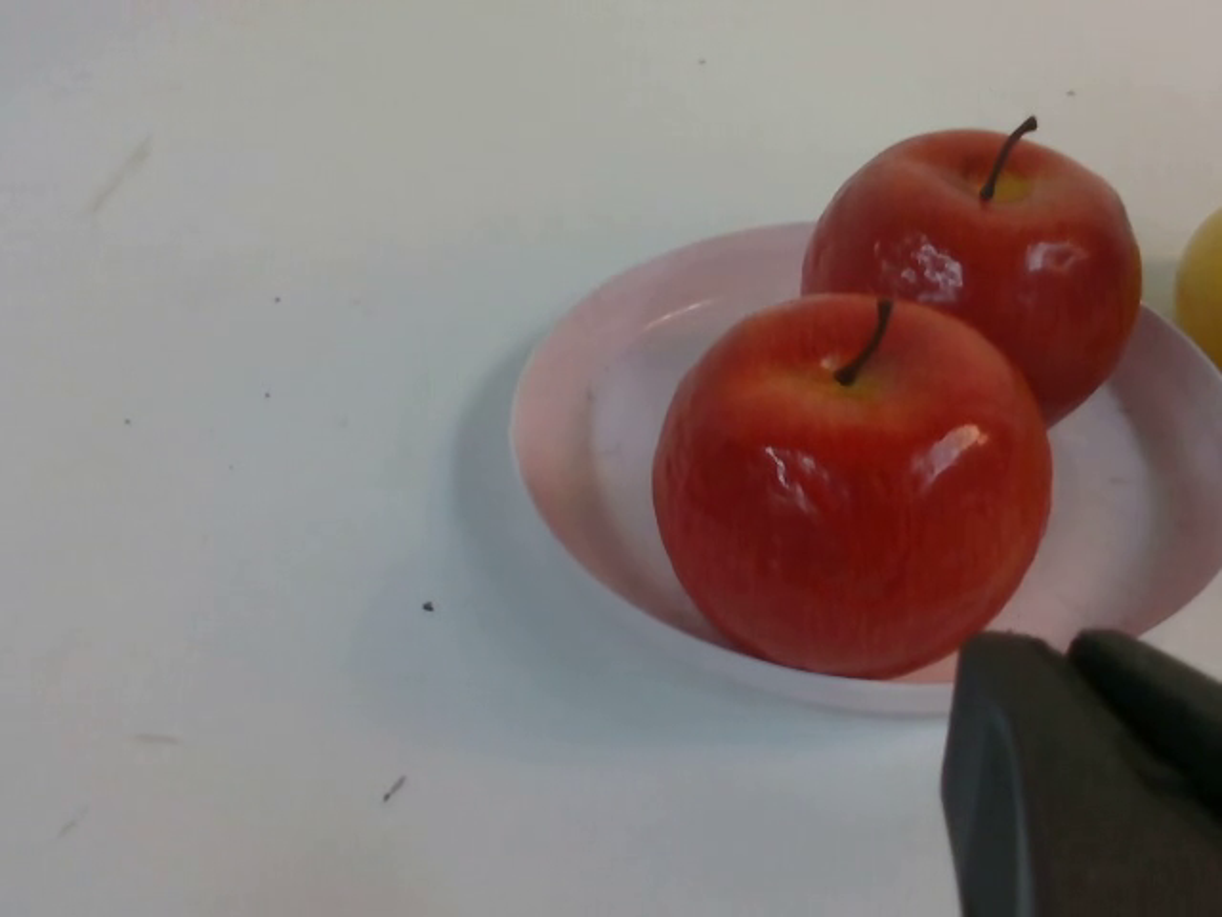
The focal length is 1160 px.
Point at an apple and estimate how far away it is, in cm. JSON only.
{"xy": [854, 453], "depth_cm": 21.3}
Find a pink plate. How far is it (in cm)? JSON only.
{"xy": [1131, 549], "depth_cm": 28.9}
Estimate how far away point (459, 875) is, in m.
0.233
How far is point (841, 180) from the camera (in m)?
0.434
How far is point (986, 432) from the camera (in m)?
0.218
